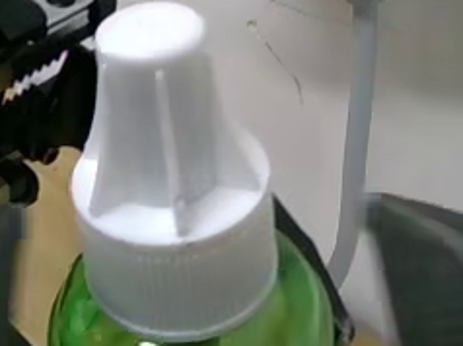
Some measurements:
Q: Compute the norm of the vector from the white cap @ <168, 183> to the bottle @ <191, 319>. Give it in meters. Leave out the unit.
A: 0.020
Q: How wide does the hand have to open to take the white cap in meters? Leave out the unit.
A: 0.024
